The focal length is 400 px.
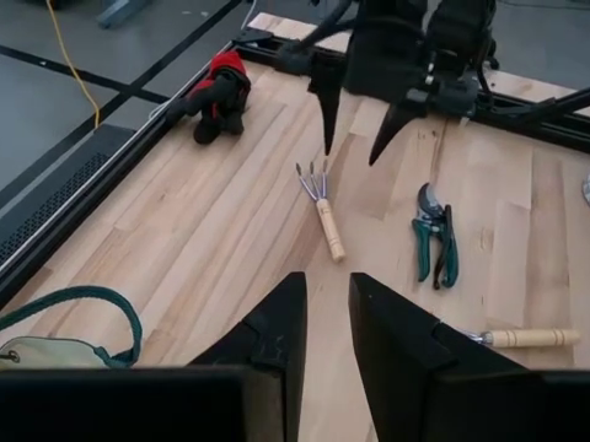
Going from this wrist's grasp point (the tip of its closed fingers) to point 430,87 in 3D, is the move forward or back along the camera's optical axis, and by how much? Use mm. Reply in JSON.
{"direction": "forward", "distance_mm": 241}

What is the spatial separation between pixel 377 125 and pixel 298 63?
310mm

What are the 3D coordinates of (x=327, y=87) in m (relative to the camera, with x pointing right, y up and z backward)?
(0.030, 0.124, -0.371)

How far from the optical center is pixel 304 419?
36.2cm

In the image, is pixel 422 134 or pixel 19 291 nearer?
pixel 19 291

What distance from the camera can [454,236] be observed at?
1.605 ft

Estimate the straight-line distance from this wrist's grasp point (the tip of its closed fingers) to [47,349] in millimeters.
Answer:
244

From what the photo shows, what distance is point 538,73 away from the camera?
2414 millimetres

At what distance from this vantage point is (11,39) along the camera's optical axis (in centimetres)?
228.9

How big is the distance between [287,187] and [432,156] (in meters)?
0.229

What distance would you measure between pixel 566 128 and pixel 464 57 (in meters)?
0.228

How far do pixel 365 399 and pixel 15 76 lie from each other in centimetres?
248.4

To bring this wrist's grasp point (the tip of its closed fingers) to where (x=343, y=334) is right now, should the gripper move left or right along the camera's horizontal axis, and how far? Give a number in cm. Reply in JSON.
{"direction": "right", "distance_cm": 4.1}

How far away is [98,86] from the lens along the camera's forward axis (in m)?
2.076

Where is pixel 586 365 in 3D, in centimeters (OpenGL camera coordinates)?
(30.5, -15.1, -41.1)

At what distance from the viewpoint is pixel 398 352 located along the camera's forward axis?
0.222 ft

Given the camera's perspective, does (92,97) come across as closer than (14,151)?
No

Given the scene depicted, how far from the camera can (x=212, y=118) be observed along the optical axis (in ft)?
1.904

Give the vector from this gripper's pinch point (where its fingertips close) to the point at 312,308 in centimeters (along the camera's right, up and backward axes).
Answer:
(1.0, -7.5, -32.3)

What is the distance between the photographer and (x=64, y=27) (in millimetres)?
2417

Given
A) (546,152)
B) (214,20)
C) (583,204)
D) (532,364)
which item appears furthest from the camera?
(214,20)

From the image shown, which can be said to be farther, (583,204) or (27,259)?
(583,204)

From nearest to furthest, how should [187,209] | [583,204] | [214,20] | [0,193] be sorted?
[187,209]
[583,204]
[0,193]
[214,20]

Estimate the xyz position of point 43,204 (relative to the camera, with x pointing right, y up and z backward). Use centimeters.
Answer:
(-44.8, 3.0, -70.3)

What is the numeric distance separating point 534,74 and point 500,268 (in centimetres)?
245.3

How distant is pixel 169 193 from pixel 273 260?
17.2cm

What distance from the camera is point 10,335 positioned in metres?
0.392
